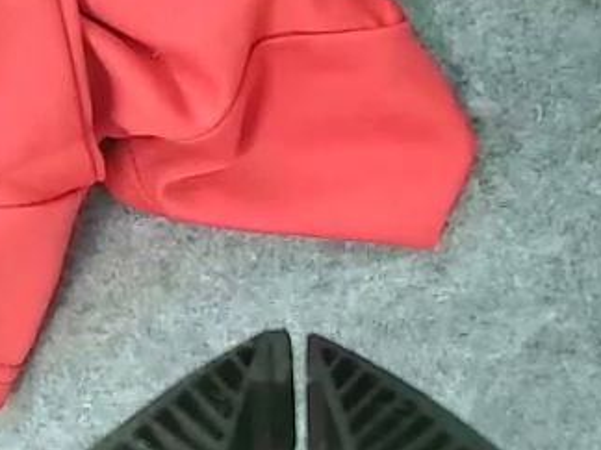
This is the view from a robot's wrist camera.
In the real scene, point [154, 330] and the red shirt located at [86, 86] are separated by 8.9 cm, point to point.
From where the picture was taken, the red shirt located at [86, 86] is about 20.9 cm away.
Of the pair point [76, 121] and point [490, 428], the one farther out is point [490, 428].
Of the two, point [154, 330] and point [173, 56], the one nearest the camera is point [173, 56].
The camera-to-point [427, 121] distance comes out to 23.2 cm.
